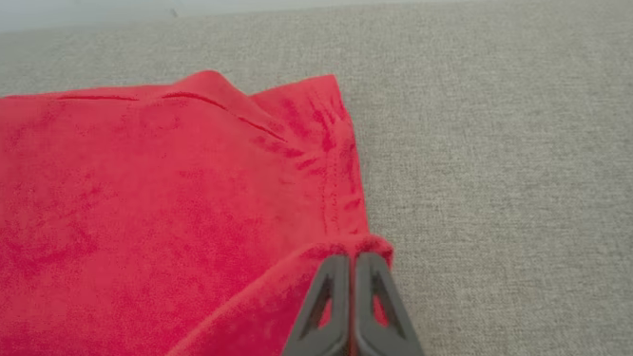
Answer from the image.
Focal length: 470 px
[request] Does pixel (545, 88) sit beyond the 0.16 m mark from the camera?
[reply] yes
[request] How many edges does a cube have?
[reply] A cube has twelve edges.
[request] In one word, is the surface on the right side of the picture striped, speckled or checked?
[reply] Speckled
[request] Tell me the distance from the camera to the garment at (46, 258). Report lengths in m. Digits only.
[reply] 0.185
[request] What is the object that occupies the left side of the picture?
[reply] It is a piece of red fabric.
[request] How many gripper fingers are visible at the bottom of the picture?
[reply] Two gripper fingers are visible.
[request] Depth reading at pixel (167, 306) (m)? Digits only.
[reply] 0.170
